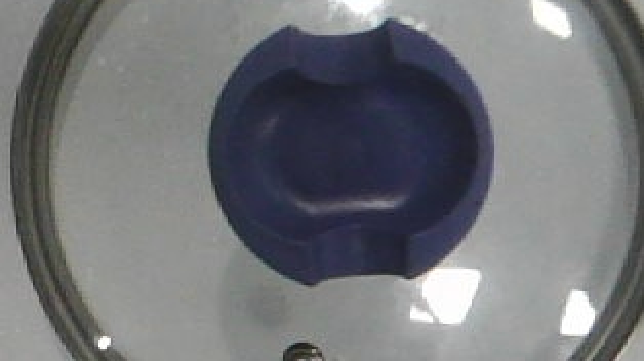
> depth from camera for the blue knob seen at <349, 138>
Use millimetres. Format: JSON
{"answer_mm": 222}
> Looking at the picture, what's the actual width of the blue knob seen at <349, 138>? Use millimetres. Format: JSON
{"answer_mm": 60}
